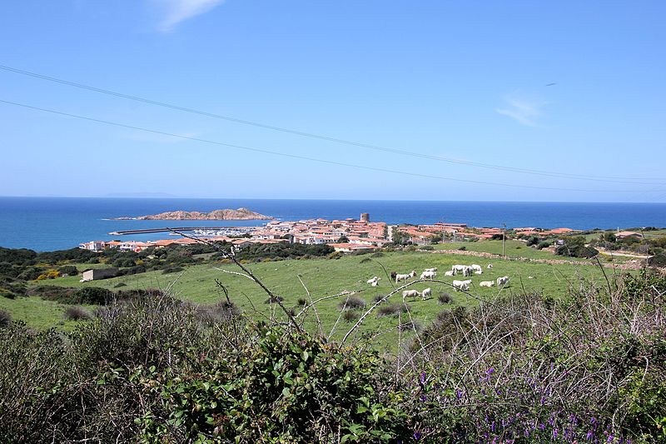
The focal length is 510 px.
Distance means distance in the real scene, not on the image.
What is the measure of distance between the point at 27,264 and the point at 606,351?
57970 millimetres

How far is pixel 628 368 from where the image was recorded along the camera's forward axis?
15.9 feet

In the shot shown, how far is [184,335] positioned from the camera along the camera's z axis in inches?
264

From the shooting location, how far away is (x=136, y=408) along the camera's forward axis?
4.59 meters

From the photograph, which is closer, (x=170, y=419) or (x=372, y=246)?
(x=170, y=419)

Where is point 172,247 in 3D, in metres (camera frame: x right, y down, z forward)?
(-20.94, 3.37, 66.50)

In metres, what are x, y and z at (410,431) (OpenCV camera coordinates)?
(0.47, 1.27, 3.10)

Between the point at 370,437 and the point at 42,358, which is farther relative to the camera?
the point at 42,358

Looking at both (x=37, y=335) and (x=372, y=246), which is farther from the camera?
(x=372, y=246)

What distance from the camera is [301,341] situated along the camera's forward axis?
305cm

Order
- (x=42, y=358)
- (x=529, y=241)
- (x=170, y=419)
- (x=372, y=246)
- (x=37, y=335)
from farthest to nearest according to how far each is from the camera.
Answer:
(x=372, y=246), (x=529, y=241), (x=37, y=335), (x=42, y=358), (x=170, y=419)

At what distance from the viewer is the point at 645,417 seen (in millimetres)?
4320

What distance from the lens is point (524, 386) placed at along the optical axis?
4.08m

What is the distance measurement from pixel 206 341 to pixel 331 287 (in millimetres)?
21012

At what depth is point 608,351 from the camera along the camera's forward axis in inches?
191

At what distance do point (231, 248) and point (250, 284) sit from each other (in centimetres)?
2686

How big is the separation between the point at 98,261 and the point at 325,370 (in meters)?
58.3

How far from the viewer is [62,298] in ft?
89.5

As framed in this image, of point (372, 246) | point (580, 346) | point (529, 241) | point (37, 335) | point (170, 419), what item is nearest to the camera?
point (170, 419)

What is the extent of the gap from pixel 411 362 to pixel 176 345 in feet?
10.7

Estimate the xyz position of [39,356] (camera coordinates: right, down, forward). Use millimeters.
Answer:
(-3462, 1591, 6004)

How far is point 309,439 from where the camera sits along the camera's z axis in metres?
2.88

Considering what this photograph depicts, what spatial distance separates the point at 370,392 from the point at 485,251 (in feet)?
119
